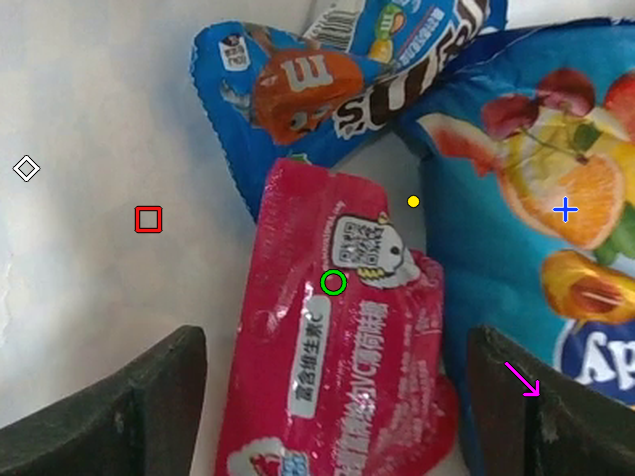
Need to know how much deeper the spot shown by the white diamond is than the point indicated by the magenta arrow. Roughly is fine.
0.10m
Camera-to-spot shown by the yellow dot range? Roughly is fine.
0.22m
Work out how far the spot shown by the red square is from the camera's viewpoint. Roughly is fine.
0.20m
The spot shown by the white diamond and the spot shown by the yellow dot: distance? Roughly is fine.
0.13m
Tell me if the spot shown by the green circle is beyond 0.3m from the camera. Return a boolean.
False
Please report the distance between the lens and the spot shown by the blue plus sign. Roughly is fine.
0.19m
